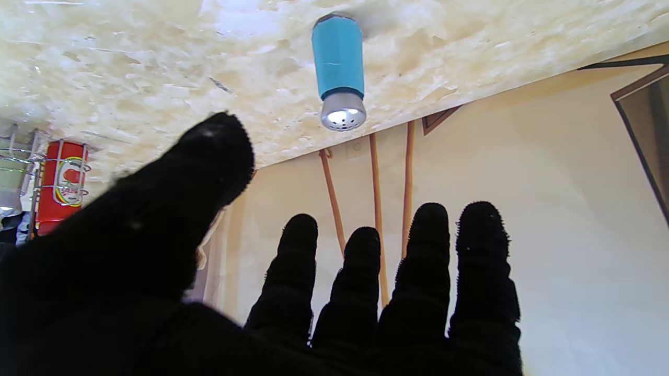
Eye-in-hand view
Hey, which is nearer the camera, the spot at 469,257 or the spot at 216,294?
the spot at 469,257
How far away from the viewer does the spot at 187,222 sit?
2.4 inches
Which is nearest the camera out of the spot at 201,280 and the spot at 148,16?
the spot at 148,16
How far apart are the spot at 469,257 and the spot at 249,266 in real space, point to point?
19.7 inches
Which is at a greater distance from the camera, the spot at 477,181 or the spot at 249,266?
the spot at 249,266
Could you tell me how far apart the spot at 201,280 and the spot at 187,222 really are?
24.3 inches
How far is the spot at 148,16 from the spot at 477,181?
15.9 inches
